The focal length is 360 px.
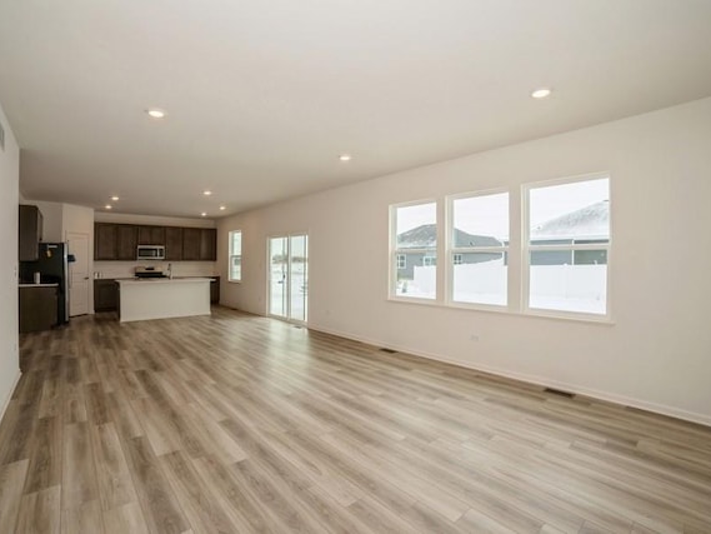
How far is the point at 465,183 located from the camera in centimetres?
474

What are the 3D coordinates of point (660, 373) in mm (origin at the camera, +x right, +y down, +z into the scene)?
(2791, 975, 3329)

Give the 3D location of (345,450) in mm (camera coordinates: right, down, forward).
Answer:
(-76, 1340, 2600)

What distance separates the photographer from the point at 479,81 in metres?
2.76

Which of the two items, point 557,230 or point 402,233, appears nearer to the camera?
point 557,230

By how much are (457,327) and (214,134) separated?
3.79 meters

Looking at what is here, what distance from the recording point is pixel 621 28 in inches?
84.8

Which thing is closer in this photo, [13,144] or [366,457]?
[366,457]

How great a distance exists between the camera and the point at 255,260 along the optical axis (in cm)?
940

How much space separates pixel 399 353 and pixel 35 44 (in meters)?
4.97

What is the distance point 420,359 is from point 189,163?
425 cm

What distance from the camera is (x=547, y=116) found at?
11.3 feet

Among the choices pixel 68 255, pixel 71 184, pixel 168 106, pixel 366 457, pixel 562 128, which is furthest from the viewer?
pixel 68 255

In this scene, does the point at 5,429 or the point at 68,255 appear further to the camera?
the point at 68,255

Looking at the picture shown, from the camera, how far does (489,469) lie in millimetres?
2401

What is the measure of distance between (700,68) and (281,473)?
4058 mm

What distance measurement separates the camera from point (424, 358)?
5126mm

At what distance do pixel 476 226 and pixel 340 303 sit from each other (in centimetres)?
294

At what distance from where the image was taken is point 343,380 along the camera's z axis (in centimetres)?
413

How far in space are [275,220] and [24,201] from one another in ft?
17.9

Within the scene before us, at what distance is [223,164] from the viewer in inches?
198

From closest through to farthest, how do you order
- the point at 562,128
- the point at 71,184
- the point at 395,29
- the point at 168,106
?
1. the point at 395,29
2. the point at 168,106
3. the point at 562,128
4. the point at 71,184

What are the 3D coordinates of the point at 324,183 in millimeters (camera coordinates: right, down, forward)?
(-557, -1473, 6275)
